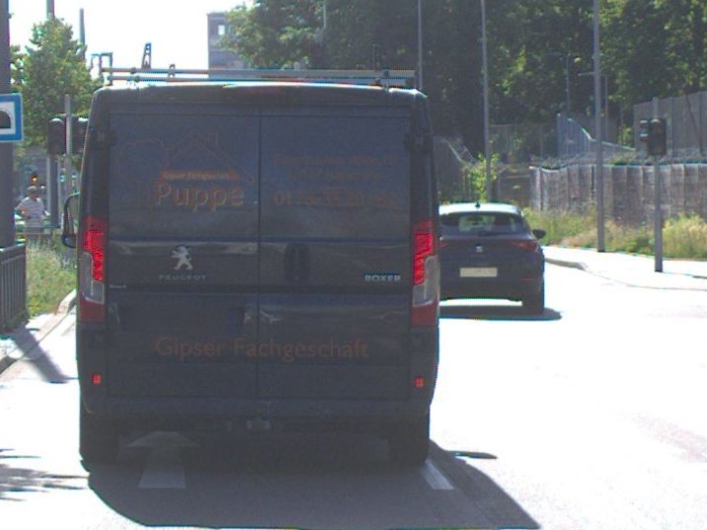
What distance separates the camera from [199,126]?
1818 cm

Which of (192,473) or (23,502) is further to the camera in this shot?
(192,473)

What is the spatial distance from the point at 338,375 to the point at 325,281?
51 centimetres

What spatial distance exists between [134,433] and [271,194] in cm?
163

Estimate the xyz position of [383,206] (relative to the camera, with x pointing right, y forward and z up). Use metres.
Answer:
(0.16, 18.18, 0.31)

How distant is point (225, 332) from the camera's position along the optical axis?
1821 centimetres

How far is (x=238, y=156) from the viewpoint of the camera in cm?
1821

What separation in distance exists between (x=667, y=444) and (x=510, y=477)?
2.72m

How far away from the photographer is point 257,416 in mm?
18117

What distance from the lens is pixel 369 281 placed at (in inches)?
718

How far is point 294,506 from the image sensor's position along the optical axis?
16877 mm

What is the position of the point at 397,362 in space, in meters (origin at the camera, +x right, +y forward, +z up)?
(0.23, 18.23, -0.52)

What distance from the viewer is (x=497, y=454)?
20.6m

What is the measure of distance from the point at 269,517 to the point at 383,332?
2.19 metres

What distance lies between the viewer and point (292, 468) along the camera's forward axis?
19.3 meters

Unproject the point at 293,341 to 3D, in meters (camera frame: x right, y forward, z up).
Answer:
(-0.32, 18.19, -0.41)

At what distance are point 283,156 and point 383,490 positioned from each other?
6.13 feet

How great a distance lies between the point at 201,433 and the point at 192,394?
0.89 metres

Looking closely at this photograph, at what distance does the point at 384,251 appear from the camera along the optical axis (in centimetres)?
1818
